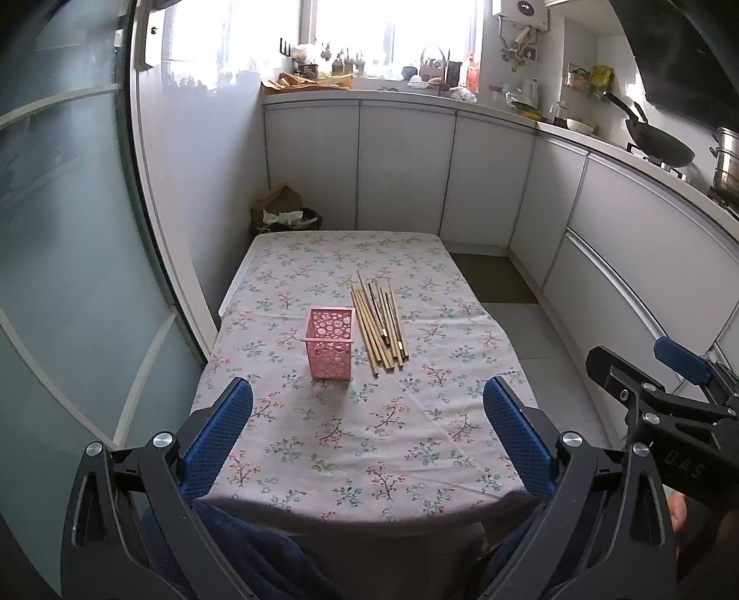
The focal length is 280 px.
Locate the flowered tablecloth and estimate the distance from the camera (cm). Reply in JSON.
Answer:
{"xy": [370, 439], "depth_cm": 38.5}

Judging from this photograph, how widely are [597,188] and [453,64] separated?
115.7 cm

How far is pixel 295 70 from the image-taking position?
3.912 ft

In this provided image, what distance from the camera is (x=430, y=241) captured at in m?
0.860

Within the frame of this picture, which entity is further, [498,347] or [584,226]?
[584,226]

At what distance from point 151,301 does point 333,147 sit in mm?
985

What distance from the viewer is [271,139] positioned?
1.019m

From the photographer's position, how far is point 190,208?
584mm

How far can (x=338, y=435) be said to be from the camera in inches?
15.24

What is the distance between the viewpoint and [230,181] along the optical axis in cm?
78.1

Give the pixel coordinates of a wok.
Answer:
(661,143)

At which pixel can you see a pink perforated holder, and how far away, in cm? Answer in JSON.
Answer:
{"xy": [330, 344], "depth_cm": 41.6}

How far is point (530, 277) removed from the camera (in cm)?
119.4

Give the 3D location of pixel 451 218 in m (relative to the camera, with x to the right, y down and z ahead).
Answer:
(0.392, -0.403, 1.278)

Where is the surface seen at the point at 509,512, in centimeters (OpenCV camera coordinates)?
(21.4, 32.2, 30.7)

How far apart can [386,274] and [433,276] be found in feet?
0.400

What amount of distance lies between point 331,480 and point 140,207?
18.06 inches

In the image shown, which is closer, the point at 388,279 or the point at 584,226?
the point at 388,279

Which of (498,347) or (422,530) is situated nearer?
(422,530)

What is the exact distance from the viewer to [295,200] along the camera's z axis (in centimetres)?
104.4

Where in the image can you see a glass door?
(69, 231)
